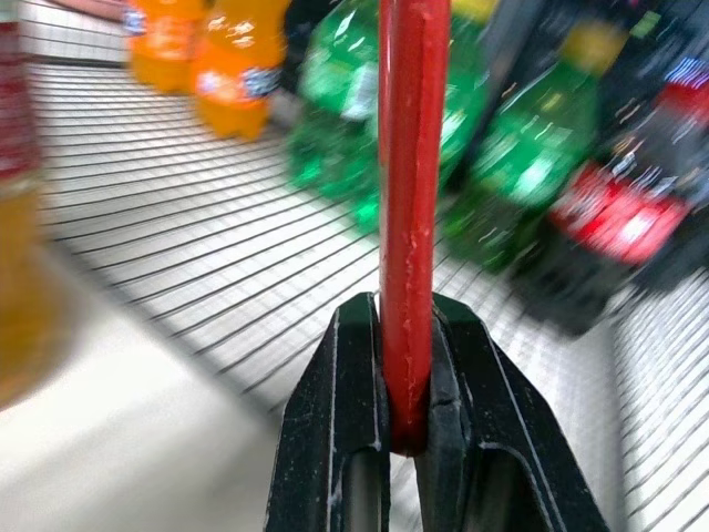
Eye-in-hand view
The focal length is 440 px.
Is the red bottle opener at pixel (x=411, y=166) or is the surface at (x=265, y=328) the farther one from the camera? The surface at (x=265, y=328).
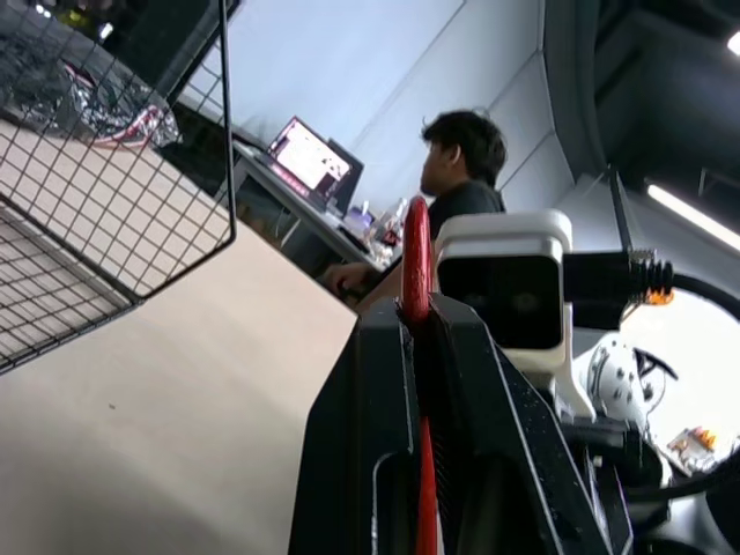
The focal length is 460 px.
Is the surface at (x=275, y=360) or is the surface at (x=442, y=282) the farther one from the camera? The surface at (x=275, y=360).
